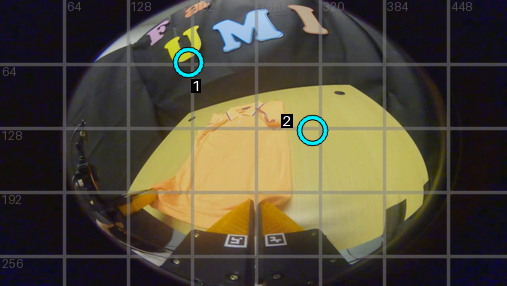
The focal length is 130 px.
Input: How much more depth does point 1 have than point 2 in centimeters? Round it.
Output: 23 cm
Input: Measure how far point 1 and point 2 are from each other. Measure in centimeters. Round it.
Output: 84 cm
